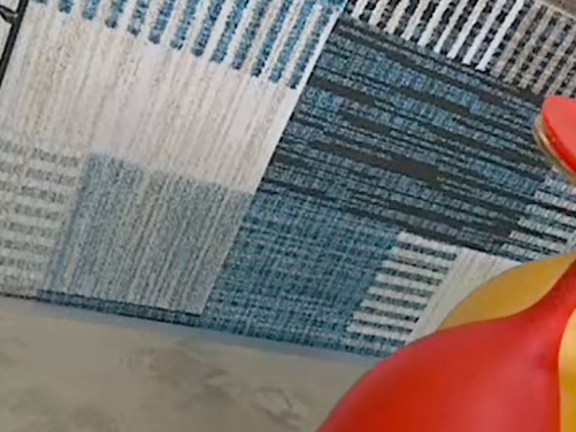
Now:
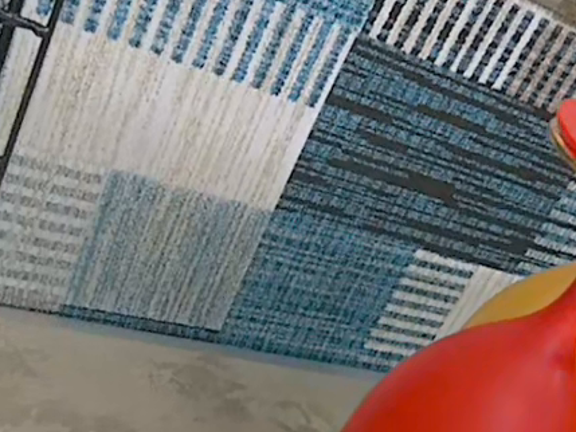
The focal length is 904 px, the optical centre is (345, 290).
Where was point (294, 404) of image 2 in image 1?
[276, 389]
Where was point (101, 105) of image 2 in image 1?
[76, 87]
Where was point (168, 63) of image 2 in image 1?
[145, 44]
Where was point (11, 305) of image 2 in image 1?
out of view
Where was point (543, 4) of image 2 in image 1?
out of view
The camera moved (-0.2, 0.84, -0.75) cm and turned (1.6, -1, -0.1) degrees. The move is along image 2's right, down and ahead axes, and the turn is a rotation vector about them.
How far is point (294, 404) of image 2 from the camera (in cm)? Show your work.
In image 1: (276, 389)
Lens distortion: small, but non-square pixels can throw off triangulation
Depth: about 69.9 cm
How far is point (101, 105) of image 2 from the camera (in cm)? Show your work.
In image 1: (76, 87)
Lens distortion: small, but non-square pixels can throw off triangulation
Depth: about 60.4 cm
